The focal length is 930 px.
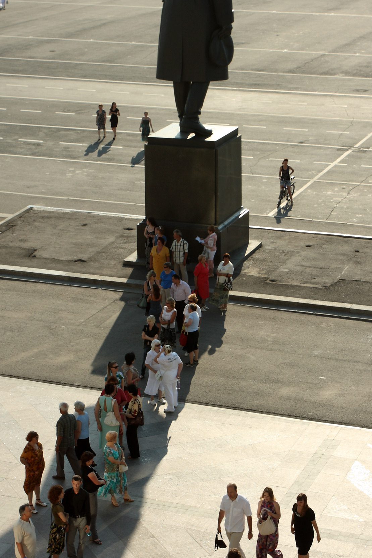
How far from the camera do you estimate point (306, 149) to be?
3063 cm

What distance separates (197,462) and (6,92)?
28.6 metres

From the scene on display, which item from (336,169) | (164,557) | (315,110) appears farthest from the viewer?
(315,110)

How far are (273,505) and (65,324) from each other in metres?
8.23

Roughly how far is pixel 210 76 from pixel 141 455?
29.5ft

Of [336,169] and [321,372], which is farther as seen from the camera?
[336,169]

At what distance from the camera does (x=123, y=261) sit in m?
20.6

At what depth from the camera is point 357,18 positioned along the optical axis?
5322 centimetres

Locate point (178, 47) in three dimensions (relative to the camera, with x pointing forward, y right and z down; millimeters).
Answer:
(19003, -152, -4783)

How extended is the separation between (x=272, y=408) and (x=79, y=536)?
4658 mm

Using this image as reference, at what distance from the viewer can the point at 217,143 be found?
19.3 metres

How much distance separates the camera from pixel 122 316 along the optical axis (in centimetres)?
1811

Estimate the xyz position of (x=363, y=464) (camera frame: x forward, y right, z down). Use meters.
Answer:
(12.96, 2.46, 2.58)

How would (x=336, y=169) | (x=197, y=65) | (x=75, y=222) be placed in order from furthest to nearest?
(x=336, y=169)
(x=75, y=222)
(x=197, y=65)

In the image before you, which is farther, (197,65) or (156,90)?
(156,90)

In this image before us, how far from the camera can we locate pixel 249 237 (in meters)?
22.2

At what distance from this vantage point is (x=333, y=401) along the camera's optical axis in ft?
48.5

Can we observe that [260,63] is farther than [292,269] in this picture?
Yes

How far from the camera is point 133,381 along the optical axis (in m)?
13.6

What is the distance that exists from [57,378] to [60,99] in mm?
23632

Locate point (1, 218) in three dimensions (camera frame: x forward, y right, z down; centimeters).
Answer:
(2405, -483, -158)

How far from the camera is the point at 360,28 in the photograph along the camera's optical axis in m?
50.5

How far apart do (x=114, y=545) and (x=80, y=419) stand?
185cm
